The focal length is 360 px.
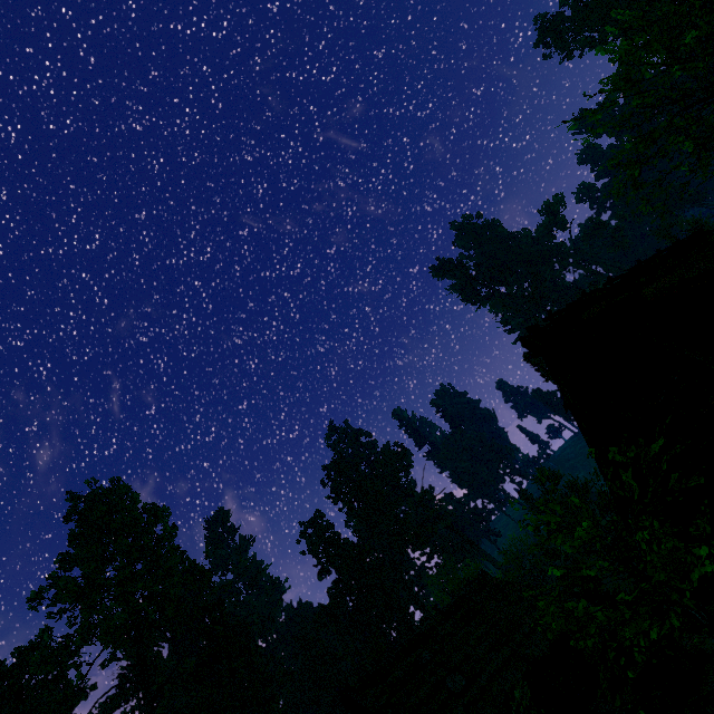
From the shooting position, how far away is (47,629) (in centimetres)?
4356

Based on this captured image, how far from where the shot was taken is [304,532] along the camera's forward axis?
64.4 metres

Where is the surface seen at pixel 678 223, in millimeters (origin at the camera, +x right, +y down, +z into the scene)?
(50347, -20854, 55844)

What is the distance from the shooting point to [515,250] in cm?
7856

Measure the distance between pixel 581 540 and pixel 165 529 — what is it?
57.2 meters

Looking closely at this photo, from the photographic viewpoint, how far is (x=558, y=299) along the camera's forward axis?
7538 centimetres

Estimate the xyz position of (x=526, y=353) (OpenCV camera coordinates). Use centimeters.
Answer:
(2406, -56, 5081)

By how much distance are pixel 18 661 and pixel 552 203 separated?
11036 centimetres

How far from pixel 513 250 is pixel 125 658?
333 feet

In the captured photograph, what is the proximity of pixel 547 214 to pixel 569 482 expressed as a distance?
5903cm

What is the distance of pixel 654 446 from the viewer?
717 centimetres

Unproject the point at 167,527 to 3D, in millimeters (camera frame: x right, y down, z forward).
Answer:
(-26369, 23724, 49781)

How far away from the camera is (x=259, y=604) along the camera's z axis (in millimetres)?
75562

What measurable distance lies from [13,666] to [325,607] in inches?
1461

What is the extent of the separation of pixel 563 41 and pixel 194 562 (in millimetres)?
102474

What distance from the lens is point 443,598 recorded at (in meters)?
58.5

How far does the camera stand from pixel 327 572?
61.2 m

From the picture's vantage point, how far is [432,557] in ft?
229
